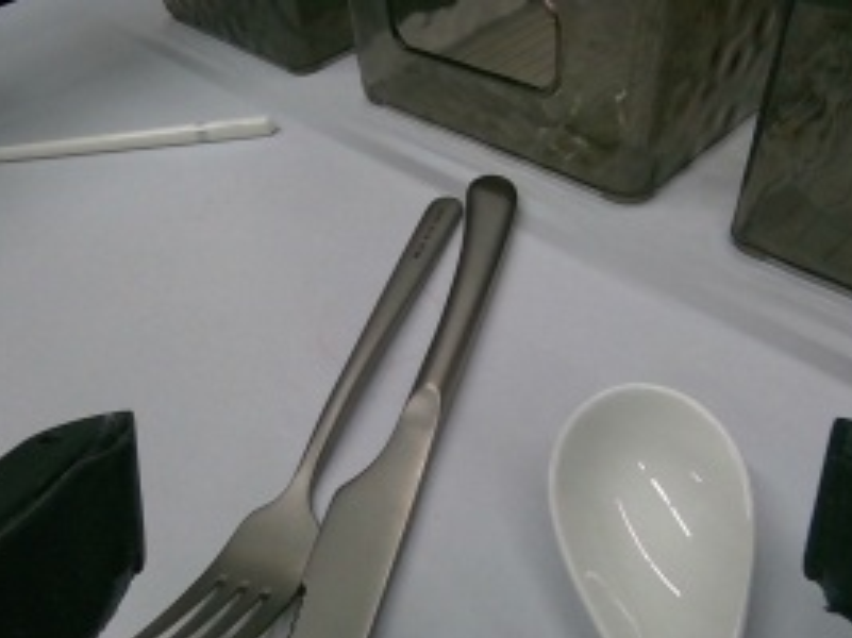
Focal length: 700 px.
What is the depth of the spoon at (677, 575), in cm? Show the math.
True size: about 3.4 cm
Edge pixels: (572, 575), (748, 575)
Size in pixels = 748 - 572 = 176 px
Distance = focal length * true size / size in pixels = 700 * 3.4 / 176 = 13.5 cm
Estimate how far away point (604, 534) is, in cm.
14.9
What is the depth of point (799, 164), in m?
0.185
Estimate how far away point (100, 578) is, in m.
0.081
